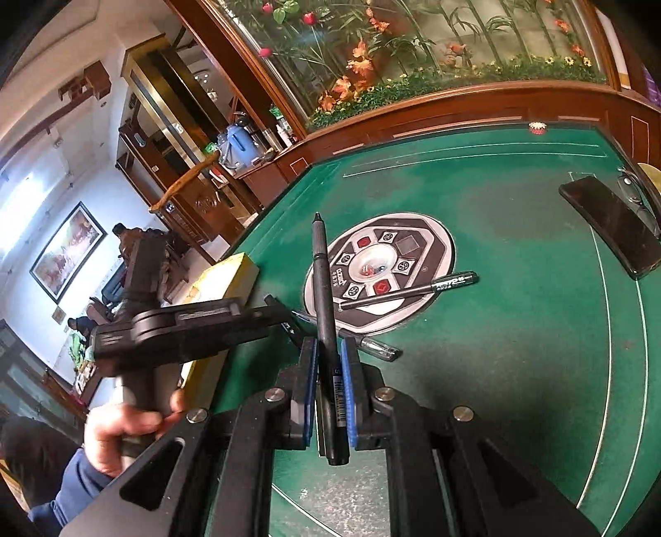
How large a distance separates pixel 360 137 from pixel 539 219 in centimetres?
125.1

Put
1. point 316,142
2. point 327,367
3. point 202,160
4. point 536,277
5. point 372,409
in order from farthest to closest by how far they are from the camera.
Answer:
point 202,160
point 316,142
point 536,277
point 327,367
point 372,409

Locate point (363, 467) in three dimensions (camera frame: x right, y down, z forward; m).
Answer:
(0.026, 0.143, 0.152)

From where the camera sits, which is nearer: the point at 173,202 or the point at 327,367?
the point at 327,367

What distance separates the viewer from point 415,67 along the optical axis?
2.783ft

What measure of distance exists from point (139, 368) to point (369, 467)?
17.9 cm

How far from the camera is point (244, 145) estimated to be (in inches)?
62.76

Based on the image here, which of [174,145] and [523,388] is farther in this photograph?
[174,145]

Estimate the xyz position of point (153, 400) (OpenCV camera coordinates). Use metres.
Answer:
(-0.133, 0.092, 0.141)

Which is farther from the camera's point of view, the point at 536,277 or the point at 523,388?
the point at 536,277

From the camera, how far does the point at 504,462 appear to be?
0.042m

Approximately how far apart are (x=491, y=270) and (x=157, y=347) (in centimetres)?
28.5

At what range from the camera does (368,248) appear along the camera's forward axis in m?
0.329

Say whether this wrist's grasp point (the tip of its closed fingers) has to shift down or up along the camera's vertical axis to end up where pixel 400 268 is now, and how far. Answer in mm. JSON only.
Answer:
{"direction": "up", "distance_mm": 48}

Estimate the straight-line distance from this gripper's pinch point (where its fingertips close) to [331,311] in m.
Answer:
0.020

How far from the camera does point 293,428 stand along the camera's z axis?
6.8 centimetres

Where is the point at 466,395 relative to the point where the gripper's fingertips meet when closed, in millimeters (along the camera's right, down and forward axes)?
(100, 50, 24)

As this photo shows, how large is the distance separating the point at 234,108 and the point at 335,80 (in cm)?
105.3

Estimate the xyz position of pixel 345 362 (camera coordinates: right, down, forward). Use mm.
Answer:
(7, 35, 103)

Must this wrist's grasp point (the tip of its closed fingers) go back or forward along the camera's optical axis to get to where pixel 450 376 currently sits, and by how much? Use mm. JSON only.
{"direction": "forward", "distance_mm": 41}

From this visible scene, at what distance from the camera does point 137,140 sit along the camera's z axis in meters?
2.583

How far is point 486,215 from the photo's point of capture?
257 millimetres

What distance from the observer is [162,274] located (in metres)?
0.168

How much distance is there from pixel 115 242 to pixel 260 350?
506.1 centimetres

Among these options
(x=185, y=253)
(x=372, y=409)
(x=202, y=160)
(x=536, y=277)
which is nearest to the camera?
(x=372, y=409)

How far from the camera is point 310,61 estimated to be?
102.7cm

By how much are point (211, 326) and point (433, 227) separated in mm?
265
